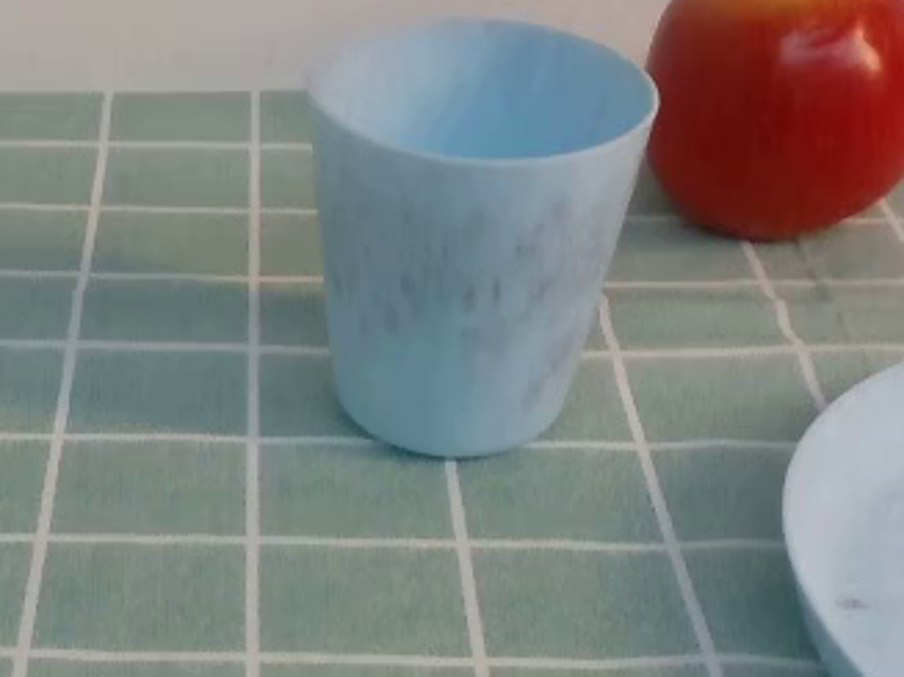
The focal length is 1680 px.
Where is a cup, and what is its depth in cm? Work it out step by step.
Location: (479, 308)
Edge pixels: (483, 20), (483, 451)
Span in the image = 451 - 20 = 431 px
Physical span ~ 10.8 cm
Depth = focal length * physical span / span in the image = 1680 * 10.8 / 431 = 42.1 cm
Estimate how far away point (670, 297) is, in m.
0.49
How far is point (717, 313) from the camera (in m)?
0.48
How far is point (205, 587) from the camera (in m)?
0.39
